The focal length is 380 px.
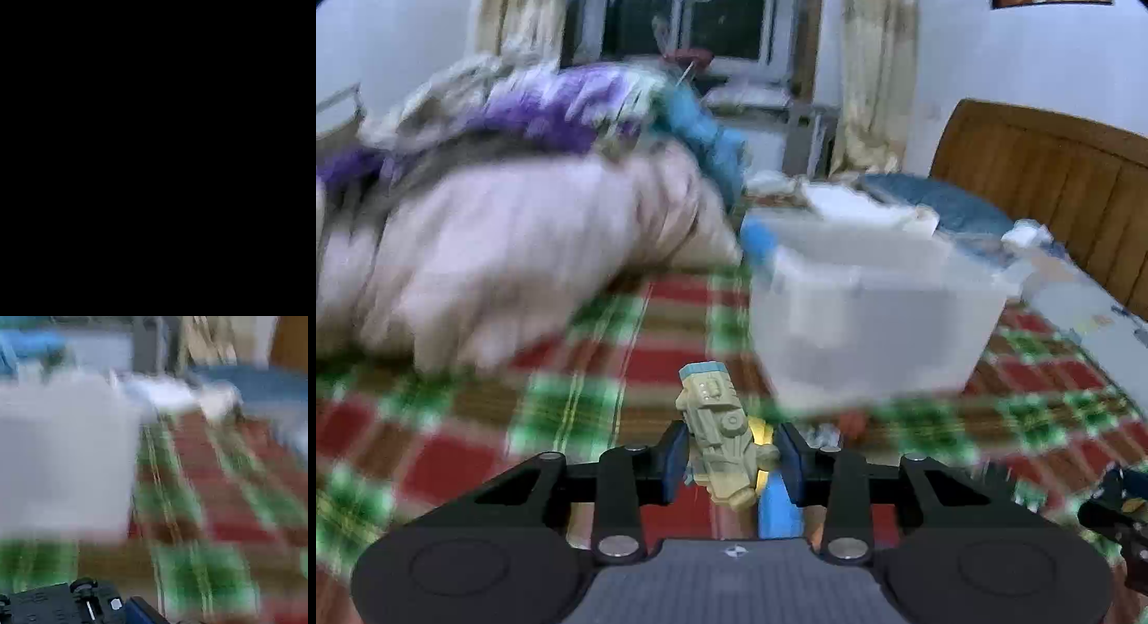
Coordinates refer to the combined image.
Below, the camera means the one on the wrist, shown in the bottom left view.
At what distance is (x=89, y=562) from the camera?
1.142ft

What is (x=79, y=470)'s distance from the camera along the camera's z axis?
35.7 cm

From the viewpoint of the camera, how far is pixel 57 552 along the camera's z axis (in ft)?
1.17

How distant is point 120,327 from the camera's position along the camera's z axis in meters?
2.22

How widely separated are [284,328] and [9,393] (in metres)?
1.47

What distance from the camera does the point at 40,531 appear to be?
372 millimetres

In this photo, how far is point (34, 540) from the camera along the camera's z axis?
368 mm

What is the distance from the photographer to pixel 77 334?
7.216 ft

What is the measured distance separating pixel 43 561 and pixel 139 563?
0.300 ft

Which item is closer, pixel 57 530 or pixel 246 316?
pixel 57 530

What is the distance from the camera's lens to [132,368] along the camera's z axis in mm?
2265

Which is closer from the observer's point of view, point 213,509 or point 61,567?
point 61,567

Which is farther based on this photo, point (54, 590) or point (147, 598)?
point (147, 598)

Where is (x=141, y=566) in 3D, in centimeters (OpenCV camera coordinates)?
(-1.1, 9.0, 35.5)

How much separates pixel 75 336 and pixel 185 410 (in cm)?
143.7

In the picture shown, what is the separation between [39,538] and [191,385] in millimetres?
1181

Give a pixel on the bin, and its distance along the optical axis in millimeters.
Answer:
(11, 462), 335 millimeters

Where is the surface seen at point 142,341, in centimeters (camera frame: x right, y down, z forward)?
(-3.6, -75.9, 220.0)
